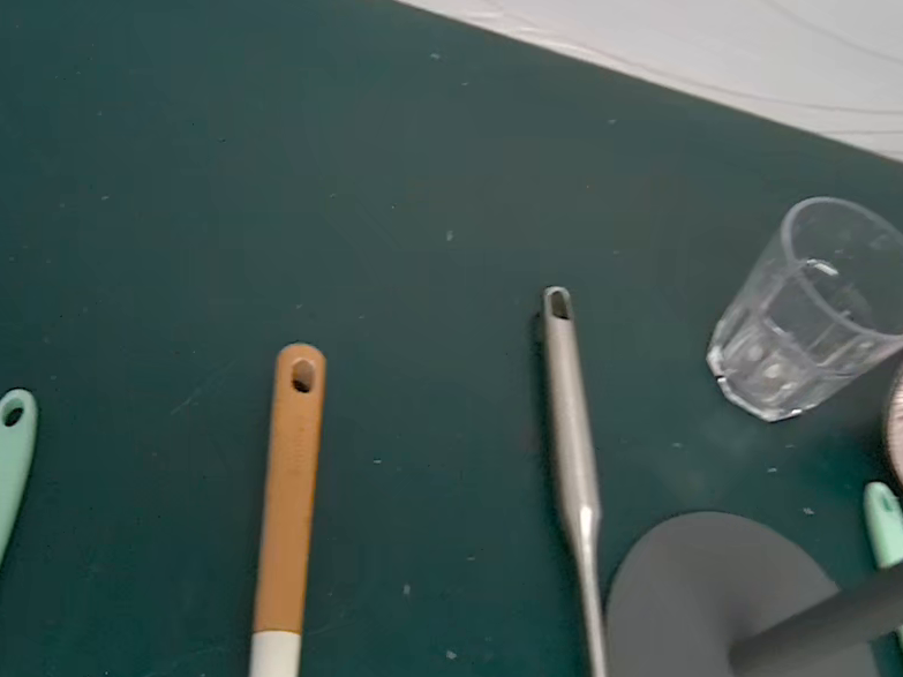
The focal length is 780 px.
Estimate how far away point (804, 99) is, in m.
0.580
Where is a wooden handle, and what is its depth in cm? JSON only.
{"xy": [299, 374], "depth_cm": 35.3}
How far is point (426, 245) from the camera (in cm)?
42.3
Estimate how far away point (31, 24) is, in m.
0.419
